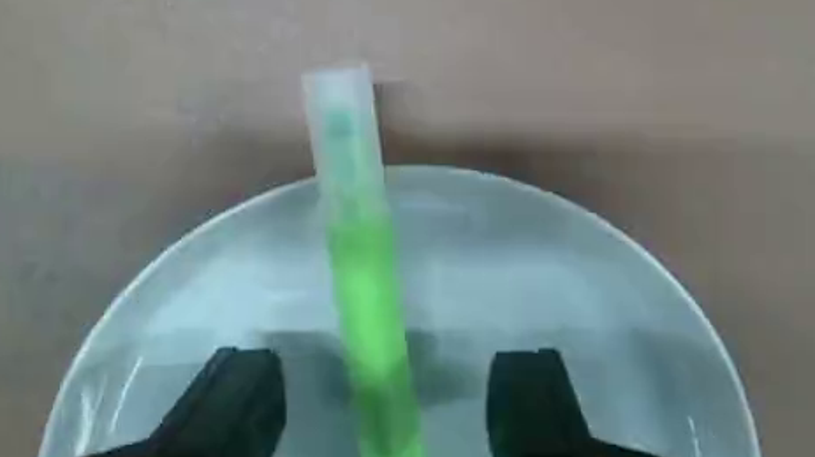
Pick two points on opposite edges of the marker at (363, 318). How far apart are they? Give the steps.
True span ≈ 1.5 cm
Edges: (341, 322), (403, 313)
Apparent span = √((403 − 341)² + (322 − 313)²) = 63 px
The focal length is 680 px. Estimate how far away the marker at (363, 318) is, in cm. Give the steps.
Depth = focal length × true span / apparent span = 680 × 1.5 / 63 = 16.2 cm
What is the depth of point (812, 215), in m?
0.195
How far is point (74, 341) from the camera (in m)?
0.183
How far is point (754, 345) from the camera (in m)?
0.197
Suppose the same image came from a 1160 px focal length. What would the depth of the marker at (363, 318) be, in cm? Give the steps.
Depth = focal length × true span / apparent span = 1160 × 1.5 / 63 = 27.6 cm
